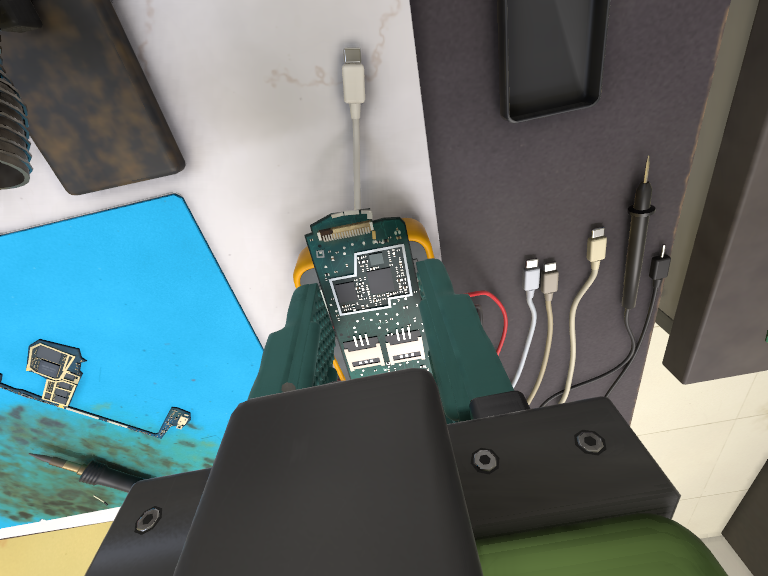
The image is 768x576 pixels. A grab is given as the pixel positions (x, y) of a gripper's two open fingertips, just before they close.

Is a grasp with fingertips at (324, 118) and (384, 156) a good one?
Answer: No

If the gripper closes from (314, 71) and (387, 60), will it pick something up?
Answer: Yes

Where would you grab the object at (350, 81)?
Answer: [[307, 147], [402, 140]]

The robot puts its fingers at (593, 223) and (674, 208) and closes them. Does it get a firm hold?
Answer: Yes

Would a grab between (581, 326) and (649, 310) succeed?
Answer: No

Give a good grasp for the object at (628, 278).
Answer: [[596, 272], [663, 241]]

